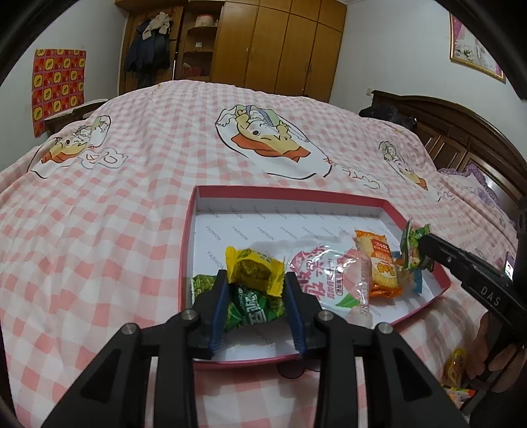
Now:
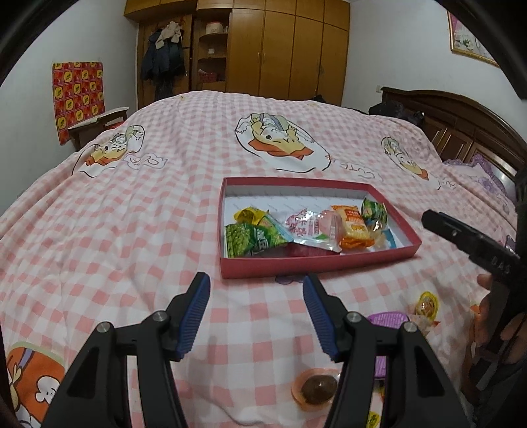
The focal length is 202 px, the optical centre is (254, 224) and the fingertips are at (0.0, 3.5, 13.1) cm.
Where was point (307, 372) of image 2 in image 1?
out of view
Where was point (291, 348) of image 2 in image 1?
out of view
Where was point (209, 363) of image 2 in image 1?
out of view
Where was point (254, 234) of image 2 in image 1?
[241, 302]
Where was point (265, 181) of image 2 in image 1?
[254, 192]
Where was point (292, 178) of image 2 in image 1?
[290, 189]
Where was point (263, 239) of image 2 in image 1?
[257, 309]
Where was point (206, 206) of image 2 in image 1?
[167, 230]
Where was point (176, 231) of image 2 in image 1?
[118, 278]
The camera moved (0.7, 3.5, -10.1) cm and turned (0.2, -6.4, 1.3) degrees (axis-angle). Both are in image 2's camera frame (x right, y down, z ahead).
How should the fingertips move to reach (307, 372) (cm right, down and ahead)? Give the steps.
Same point in image 1: out of view, so can't triangulate
Depth by eye: about 12.2 cm
Right of the camera: about 4.1 cm
Down from the camera: about 11.5 cm
Offset = (right, down, depth) - fingertips = (4.1, 11.5, 12.2) - (0.0, 3.5, 13.1) = (4.1, 8.0, -0.9) cm
Between the fingers? no
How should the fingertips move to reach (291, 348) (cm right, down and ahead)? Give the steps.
Same point in image 1: out of view, so can't triangulate
Depth by eye: about 13.8 cm
Right of the camera: about 2.9 cm
Down from the camera: about 9.9 cm
Offset = (right, down, depth) - fingertips = (2.9, 9.9, 13.8) - (0.0, 3.5, 13.1) = (2.9, 6.4, 0.7) cm
Between the fingers? no
